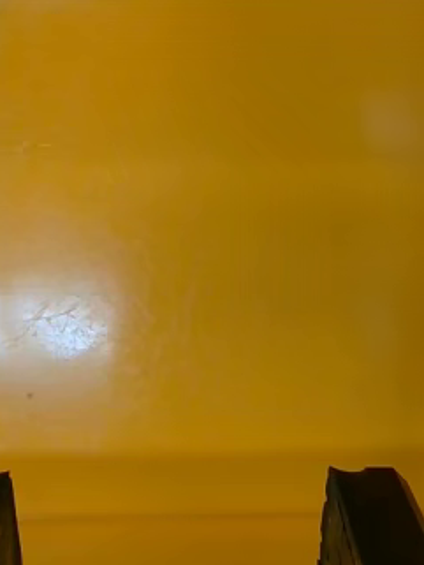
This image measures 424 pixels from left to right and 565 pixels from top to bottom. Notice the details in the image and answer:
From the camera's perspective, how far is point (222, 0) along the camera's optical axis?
216mm

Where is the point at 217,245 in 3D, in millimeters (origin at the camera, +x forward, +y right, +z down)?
(267, 2, -15)

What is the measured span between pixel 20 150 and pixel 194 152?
0.062m

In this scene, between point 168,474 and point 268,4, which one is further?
point 168,474

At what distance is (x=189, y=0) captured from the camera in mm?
214

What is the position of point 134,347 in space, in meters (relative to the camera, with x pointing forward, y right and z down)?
(0.291, -0.032, 0.026)

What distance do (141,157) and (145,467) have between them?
0.152m

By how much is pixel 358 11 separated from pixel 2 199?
142mm

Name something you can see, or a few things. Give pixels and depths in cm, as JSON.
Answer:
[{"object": "yellow bin", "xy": [194, 199], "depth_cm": 25.6}]

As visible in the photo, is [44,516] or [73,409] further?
[44,516]

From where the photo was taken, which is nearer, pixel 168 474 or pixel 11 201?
pixel 11 201

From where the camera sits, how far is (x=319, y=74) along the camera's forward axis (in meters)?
0.233

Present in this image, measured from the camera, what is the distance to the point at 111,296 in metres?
0.276

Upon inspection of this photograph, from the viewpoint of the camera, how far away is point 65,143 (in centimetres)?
23.8

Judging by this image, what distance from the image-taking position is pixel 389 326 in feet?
0.973

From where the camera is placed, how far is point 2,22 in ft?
0.697

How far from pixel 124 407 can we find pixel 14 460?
0.057 meters

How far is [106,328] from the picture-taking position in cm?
28.4
